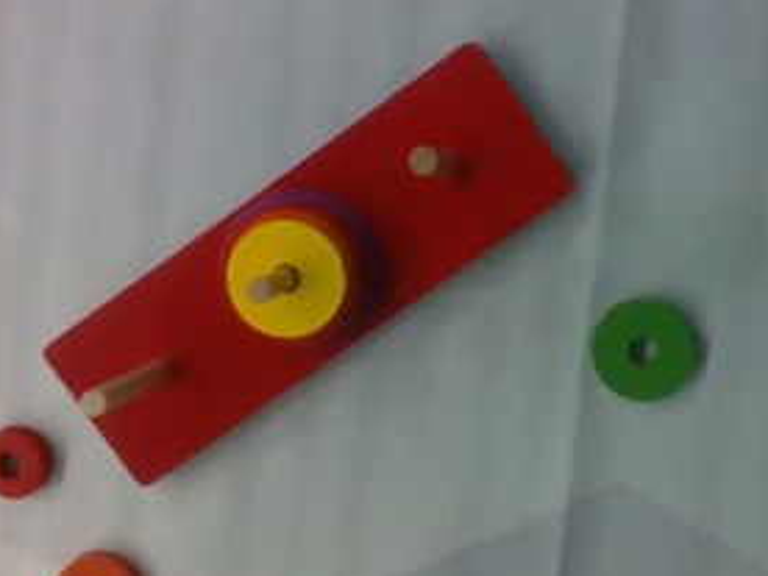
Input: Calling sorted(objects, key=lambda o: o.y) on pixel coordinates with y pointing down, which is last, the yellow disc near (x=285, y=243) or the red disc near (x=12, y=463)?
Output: the red disc
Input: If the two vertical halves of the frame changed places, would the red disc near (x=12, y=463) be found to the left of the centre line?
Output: no
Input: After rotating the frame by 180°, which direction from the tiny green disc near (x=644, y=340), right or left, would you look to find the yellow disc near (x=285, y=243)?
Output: right
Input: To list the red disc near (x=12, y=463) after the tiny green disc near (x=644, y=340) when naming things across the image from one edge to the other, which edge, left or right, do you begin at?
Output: right
